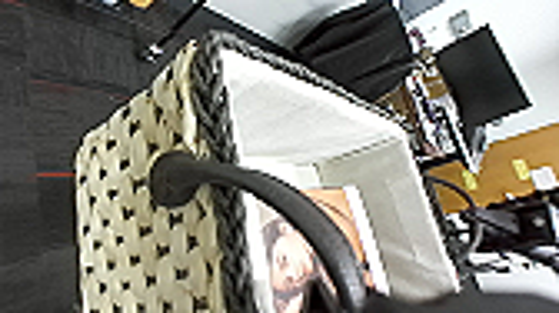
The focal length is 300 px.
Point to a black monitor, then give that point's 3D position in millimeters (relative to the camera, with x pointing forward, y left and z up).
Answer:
(480, 78), at (1827, -1263, 533)

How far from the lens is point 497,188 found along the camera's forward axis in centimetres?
413.2

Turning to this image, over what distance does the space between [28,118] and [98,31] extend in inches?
18.91

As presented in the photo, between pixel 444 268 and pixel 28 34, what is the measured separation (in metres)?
1.312

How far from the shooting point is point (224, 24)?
1.792m

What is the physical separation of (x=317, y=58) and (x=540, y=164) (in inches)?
154.35

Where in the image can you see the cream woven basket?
(144,214)

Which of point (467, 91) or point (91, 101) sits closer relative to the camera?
point (91, 101)

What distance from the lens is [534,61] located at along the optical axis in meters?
3.458

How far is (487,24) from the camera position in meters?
1.824

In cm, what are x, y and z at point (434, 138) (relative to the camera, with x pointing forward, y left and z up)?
(186.2, -99.2, 16.6)

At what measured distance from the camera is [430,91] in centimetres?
226.0

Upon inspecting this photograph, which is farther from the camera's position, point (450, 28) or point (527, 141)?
point (527, 141)

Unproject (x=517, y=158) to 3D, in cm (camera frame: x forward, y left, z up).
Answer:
(402.7, -328.4, 8.9)

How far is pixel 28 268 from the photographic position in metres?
0.796

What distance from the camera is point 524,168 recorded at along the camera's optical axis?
3.967 m

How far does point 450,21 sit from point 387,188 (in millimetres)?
2525

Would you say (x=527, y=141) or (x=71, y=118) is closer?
(x=71, y=118)

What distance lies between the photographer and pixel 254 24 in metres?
1.853
